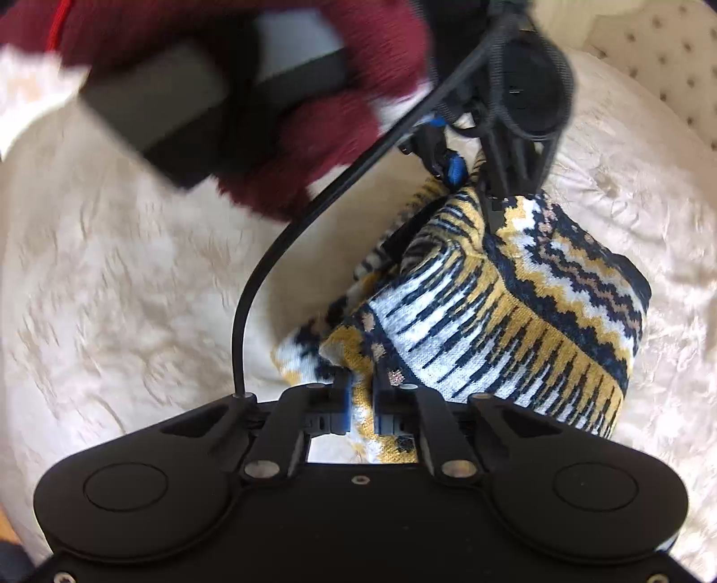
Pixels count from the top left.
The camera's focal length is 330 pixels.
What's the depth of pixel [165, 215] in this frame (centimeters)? 21 centimeters from the camera.
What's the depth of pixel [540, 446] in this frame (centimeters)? 6 centimeters from the camera.
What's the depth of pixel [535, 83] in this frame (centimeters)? 10 centimeters from the camera.
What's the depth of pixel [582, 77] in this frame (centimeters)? 75 centimeters from the camera.
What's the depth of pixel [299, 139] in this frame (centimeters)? 9 centimeters from the camera.
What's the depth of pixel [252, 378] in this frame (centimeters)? 18 centimeters from the camera.
